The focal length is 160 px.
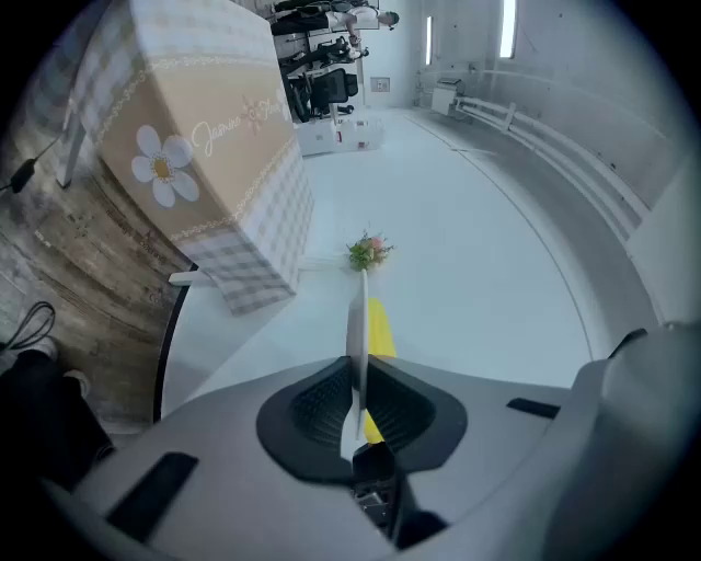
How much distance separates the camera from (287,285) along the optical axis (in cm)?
56.7

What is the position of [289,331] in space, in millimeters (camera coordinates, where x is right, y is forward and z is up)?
(-224, 558, -206)

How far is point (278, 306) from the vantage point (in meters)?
0.615

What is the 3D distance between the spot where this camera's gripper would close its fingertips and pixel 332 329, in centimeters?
47.2

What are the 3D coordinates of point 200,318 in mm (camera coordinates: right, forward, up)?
(-709, 606, -207)

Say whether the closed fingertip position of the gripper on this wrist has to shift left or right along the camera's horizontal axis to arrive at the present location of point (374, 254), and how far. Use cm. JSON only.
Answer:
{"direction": "right", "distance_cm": 6.8}

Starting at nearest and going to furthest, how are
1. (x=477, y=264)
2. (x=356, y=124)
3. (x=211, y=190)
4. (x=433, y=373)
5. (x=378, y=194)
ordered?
(x=433, y=373) → (x=211, y=190) → (x=477, y=264) → (x=378, y=194) → (x=356, y=124)

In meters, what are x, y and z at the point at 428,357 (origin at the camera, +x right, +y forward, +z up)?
(0.248, 0.475, -0.270)

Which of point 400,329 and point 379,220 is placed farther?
point 379,220

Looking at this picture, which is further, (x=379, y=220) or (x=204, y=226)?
(x=379, y=220)

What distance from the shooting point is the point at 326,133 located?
55.63 inches

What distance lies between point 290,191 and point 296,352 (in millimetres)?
611

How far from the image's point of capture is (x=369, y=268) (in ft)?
2.080

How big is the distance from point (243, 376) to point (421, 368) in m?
0.655

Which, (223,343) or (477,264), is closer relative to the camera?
(223,343)

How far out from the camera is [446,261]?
67.5 cm

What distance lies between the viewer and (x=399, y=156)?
139.6cm

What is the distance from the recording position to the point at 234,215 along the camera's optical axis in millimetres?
307

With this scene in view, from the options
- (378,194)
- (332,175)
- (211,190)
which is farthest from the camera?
(332,175)

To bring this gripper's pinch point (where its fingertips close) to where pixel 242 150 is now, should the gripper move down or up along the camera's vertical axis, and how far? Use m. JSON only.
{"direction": "up", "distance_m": 0.357}

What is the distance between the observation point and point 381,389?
80 millimetres

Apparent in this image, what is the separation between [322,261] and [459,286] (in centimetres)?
55.8

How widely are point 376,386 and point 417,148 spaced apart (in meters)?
2.203

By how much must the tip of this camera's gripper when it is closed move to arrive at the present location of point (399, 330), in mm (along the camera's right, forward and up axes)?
(153, 426, -138)

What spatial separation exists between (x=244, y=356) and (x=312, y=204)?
0.843m

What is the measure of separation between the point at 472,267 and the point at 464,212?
43.9 cm

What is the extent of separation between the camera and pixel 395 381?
71 mm
